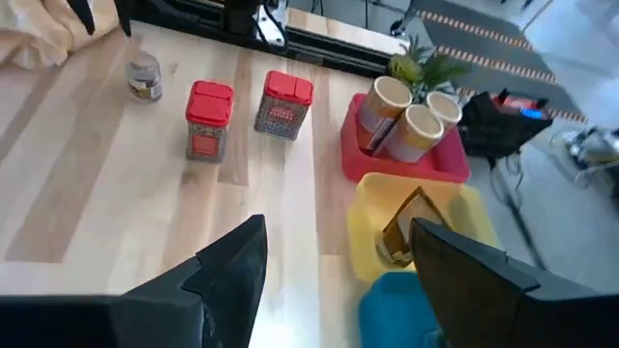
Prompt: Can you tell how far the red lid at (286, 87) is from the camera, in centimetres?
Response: 42.8 centimetres

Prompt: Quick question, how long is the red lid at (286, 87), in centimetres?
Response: 6.6 centimetres

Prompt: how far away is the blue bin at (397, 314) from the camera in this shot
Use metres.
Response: 0.385 metres

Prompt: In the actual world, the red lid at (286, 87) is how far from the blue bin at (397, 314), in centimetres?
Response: 32.6 centimetres

